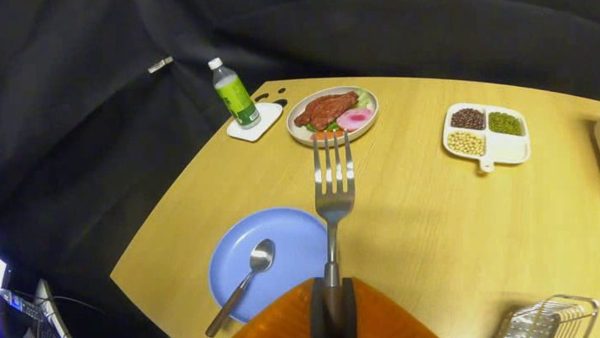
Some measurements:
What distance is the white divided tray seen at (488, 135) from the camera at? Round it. 39 cm.
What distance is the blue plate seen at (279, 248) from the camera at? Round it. 38 cm.
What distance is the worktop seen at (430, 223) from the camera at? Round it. 33 cm.
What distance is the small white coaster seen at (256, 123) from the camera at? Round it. 67 cm.
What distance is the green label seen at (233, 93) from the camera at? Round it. 60 cm.
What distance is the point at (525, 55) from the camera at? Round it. 42 cm.
